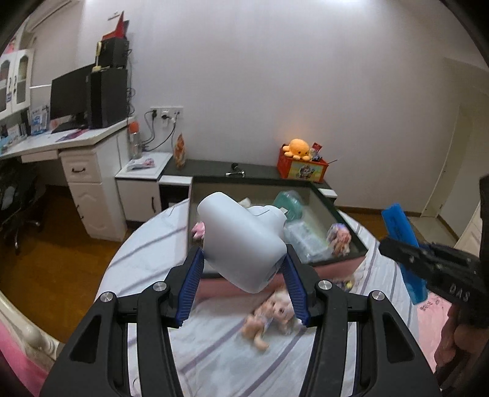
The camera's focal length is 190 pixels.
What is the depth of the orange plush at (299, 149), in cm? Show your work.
True span ≈ 18.3 cm
Edge pixels: (282, 149), (309, 149)
Span in pixels = 309 − 282 = 27 px
Depth = focal length × true span ÷ span in pixels = 190 × 18.3 ÷ 27 = 128.8 cm
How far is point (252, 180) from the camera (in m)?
0.410
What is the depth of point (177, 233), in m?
0.317
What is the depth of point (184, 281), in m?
0.083
